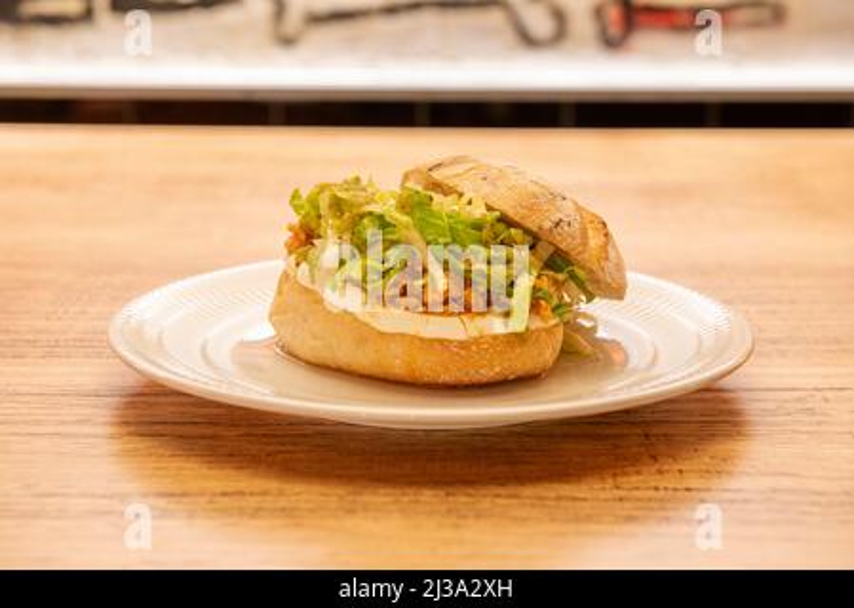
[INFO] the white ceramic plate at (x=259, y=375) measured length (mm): 244
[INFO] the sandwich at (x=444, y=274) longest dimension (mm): 132
